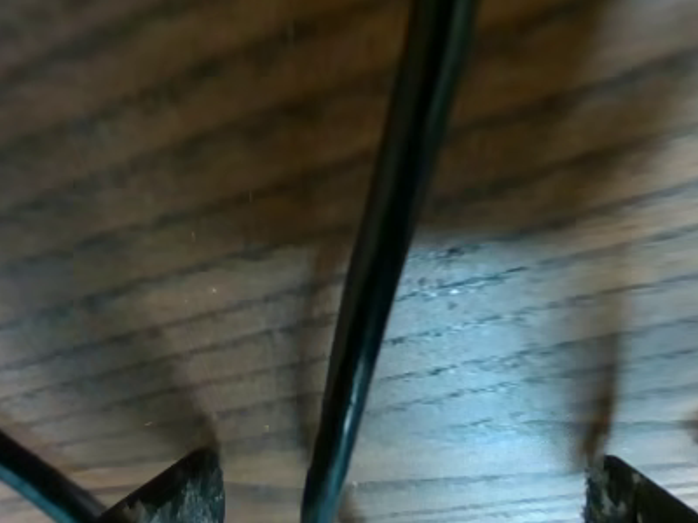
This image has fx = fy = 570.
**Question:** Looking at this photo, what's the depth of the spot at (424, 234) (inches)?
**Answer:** 2.7in, roughly.

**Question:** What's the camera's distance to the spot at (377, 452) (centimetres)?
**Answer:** 9.4cm.

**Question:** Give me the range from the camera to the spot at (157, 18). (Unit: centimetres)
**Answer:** 5.8cm from the camera.

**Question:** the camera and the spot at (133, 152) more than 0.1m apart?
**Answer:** no

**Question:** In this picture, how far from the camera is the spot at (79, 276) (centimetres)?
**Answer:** Estimated at 7.8cm.

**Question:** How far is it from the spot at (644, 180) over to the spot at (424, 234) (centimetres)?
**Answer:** Looks like 2.6cm.

